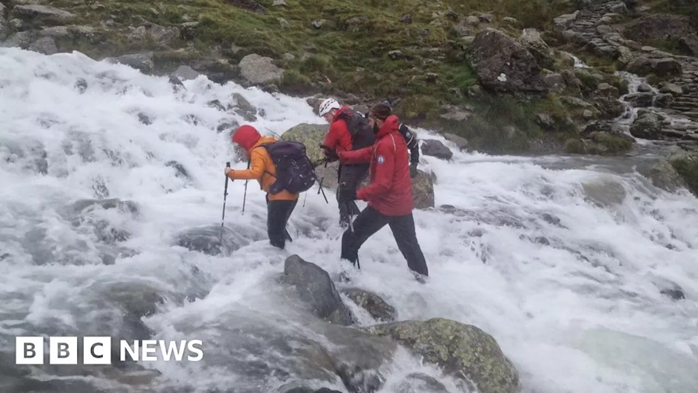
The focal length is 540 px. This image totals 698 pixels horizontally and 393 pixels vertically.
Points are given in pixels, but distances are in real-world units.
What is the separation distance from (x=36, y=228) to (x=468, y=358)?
23.1ft

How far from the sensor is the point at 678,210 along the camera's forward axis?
50.9 ft

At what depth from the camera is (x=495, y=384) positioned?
670 cm

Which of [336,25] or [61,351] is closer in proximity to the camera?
[61,351]

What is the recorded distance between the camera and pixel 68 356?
6.09 m

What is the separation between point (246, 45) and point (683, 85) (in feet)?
71.5

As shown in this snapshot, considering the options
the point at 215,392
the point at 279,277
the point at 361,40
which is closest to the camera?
the point at 215,392

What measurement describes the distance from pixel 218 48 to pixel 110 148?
34.7 ft

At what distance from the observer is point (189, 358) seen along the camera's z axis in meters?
6.36

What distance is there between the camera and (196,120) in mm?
15344

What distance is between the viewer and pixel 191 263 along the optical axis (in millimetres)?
8703

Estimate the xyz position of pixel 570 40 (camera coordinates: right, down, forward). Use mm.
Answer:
(14473, -10165, 35375)

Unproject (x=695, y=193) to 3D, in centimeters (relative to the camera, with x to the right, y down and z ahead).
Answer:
(1062, -9, 1662)

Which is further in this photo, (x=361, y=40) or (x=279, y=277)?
(x=361, y=40)

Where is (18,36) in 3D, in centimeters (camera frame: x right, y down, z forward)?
(-1109, -535, 1817)

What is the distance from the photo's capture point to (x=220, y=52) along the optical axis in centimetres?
2156

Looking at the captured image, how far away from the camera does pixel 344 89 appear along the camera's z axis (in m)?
21.9

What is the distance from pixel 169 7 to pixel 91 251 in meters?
17.6

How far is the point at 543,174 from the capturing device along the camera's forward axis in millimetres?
16156

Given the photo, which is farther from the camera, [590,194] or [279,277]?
[590,194]

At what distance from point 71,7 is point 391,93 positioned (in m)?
13.2

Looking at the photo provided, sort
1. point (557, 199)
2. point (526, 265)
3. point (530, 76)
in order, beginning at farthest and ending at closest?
point (530, 76)
point (557, 199)
point (526, 265)

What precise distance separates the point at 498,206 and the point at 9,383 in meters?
11.2
